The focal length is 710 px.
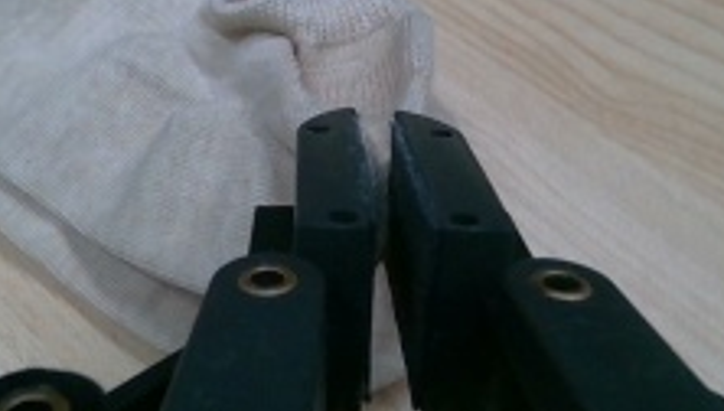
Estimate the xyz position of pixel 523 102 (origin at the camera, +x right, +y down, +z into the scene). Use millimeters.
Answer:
(37, -24, 167)

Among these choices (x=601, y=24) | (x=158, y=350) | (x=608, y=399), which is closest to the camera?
(x=608, y=399)

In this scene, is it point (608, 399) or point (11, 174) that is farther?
point (11, 174)

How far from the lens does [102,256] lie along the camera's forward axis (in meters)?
0.124

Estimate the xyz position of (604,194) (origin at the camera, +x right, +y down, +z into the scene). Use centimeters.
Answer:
(5.2, -0.3, 15.5)

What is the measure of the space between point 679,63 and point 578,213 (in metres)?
0.054

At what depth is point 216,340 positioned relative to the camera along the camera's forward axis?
0.204ft

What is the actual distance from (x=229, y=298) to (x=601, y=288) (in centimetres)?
3.7

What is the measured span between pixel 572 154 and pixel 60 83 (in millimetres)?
113

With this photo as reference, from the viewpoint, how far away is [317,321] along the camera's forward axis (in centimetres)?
6.5

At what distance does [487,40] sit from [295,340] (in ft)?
0.429

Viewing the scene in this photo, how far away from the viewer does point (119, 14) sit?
159mm

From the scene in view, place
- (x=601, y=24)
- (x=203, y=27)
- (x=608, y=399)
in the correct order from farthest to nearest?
(x=601, y=24), (x=203, y=27), (x=608, y=399)

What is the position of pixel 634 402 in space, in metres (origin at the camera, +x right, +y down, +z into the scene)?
(0.021, 0.015, 0.058)

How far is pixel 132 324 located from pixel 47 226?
28 millimetres

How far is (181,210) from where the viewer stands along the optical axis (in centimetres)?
12.0

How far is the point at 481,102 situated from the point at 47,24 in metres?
0.103

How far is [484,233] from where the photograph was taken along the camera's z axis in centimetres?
7.6

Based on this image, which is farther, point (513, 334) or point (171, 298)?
point (171, 298)

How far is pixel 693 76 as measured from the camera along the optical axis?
0.174 metres

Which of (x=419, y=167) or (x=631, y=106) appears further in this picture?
(x=631, y=106)

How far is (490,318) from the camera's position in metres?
0.077

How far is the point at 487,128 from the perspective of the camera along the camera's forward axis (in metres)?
0.162
